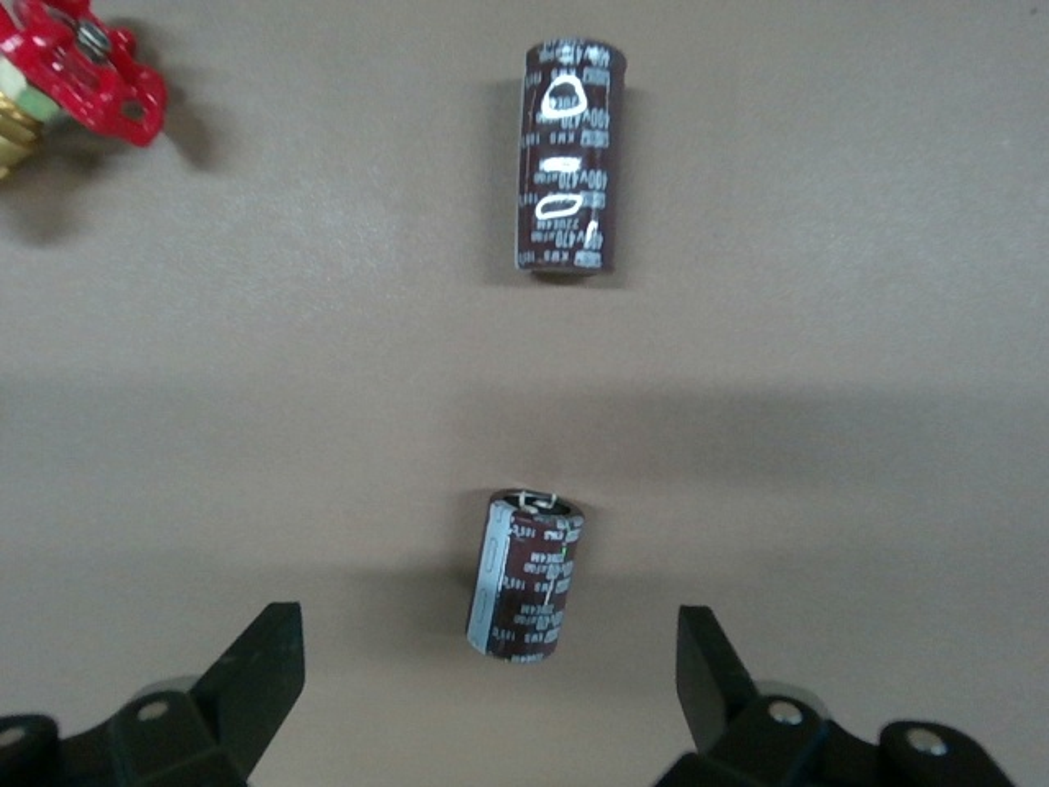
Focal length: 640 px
Question: Project the centers of the capacitor at (533, 528) and the red-handled brass valve at (68, 64) onto the image's horizontal axis. Which end of the resulting interval, left or right, comes from the capacitor at (533, 528)?
Answer: right

Question: After swapping the positions of the capacitor at (533, 528) and the red-handled brass valve at (68, 64) in an editor, which side of the capacitor at (533, 528) is the red-handled brass valve at (68, 64) on, right or left?
Answer: right

